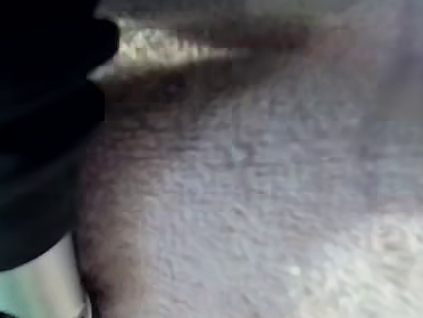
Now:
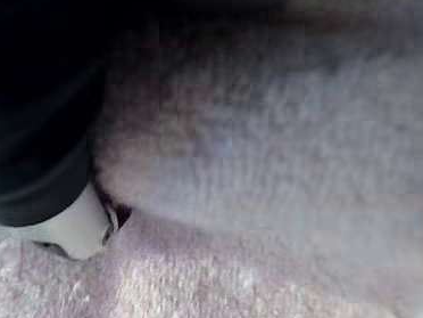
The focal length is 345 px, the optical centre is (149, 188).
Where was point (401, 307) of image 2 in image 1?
out of view
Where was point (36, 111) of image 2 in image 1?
on the gripper
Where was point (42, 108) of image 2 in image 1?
on the gripper
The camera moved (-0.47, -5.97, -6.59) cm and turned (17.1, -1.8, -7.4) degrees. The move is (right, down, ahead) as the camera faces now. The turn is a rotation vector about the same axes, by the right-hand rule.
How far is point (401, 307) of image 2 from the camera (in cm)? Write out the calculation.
Match in image 1: out of view, so can't triangulate
Depth ≈ 12.5 cm
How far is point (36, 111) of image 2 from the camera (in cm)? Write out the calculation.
Match in image 1: it moves with the camera, so can't triangulate
Depth ≈ 6.0 cm
